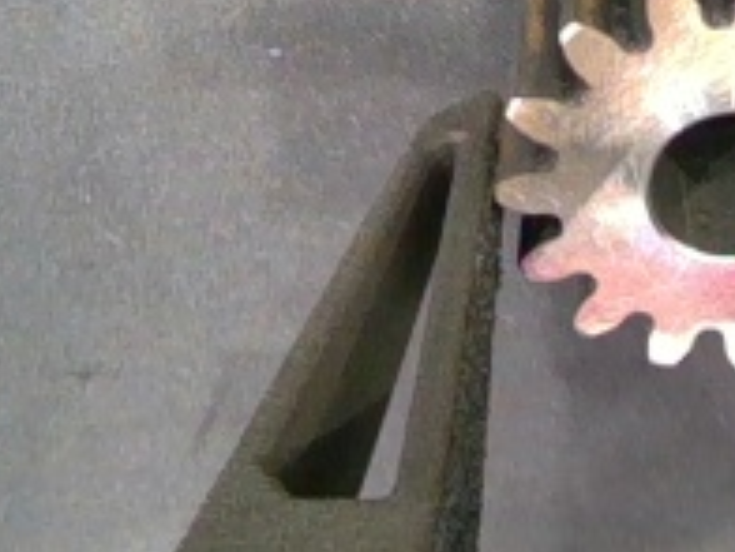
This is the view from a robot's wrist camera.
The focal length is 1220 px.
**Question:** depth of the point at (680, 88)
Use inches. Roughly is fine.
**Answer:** It's roughly 4 inches from the lens.

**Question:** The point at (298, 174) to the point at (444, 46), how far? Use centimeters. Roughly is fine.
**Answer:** 2 centimeters

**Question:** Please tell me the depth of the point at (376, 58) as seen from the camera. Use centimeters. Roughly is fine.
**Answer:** The depth is 13 centimeters.

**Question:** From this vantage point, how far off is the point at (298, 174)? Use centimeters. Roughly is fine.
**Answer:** It's roughly 14 centimeters from the lens.

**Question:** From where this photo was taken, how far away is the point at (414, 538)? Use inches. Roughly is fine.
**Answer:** About 3 inches from the camera.

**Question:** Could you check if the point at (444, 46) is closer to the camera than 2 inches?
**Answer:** no

